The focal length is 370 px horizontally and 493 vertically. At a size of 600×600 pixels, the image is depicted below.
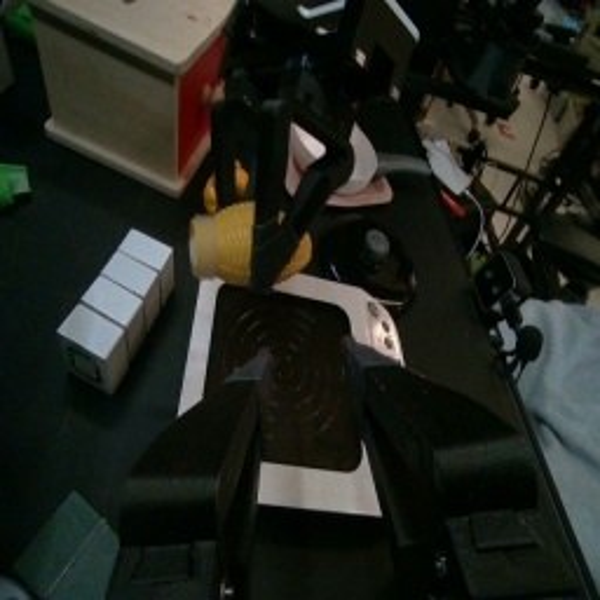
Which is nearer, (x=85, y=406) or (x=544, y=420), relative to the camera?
(x=85, y=406)

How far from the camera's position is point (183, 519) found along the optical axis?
6.9cm

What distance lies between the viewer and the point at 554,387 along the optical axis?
1.858 feet

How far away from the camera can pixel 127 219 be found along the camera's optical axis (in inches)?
14.25

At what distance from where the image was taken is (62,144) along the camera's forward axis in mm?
388

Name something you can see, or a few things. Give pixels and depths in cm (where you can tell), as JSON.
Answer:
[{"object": "corn", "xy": [249, 240]}, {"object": "stove", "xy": [294, 376], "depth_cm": 27.9}]

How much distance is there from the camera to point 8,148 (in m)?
0.37

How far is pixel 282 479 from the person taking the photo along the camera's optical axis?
9.35 inches

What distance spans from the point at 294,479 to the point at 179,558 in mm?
180

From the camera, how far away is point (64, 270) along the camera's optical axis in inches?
12.33

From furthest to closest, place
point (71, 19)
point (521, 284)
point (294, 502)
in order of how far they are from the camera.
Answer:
point (521, 284) → point (71, 19) → point (294, 502)

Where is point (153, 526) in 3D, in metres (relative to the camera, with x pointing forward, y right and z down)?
(0.068, -0.028, 0.031)

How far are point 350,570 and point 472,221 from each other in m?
0.83

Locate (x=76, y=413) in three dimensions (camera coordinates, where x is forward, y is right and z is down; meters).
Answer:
(0.258, -0.159, 0.059)

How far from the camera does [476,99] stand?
76.8 cm

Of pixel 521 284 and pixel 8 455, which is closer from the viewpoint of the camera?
pixel 8 455

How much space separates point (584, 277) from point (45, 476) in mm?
937

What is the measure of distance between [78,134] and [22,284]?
0.15 m
